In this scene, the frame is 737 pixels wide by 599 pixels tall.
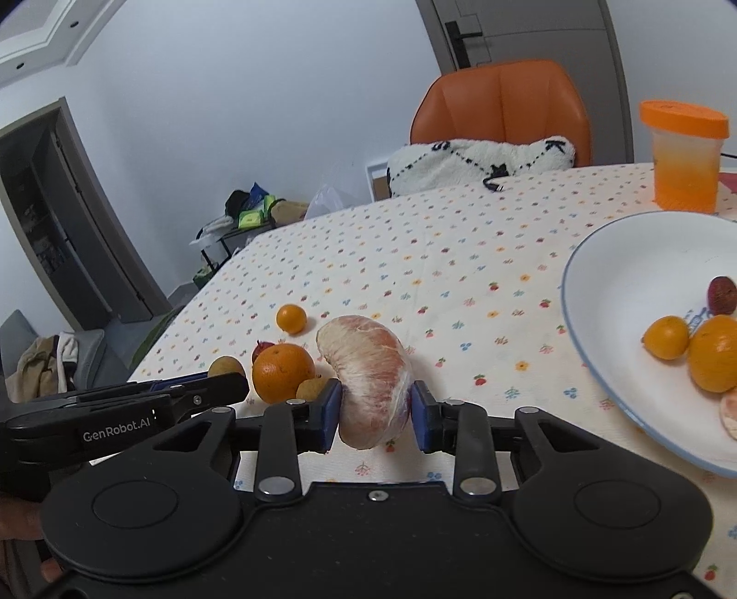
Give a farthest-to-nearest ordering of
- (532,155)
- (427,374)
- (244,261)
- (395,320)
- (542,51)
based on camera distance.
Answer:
(542,51)
(532,155)
(244,261)
(395,320)
(427,374)

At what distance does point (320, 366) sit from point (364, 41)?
1.629 meters

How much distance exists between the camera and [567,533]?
0.040 meters

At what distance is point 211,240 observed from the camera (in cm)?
191.2

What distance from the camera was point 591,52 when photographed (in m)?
1.021

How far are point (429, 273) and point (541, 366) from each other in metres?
0.138

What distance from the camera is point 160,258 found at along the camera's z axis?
2.395 metres

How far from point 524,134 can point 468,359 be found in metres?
0.761

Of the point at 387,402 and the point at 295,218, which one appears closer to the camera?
the point at 387,402

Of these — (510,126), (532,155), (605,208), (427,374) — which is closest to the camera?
(427,374)

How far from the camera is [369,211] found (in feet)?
1.554

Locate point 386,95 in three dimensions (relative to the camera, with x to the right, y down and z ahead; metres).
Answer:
(0.037, -0.996, 1.423)

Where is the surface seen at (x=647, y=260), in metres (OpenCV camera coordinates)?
(0.190, -0.032, 0.187)

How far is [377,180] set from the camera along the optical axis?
5.352ft

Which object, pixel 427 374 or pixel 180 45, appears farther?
pixel 180 45

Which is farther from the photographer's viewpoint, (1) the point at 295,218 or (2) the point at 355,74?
(1) the point at 295,218

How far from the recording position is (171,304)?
8.218 feet

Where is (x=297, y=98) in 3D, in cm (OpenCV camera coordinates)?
(-41.0, -105.0, 149.4)

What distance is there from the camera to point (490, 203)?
14.74 inches

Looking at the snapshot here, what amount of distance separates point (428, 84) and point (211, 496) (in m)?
1.699

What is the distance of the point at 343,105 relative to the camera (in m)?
1.490

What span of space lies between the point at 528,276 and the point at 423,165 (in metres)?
0.617

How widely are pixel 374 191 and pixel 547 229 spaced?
148.1 cm
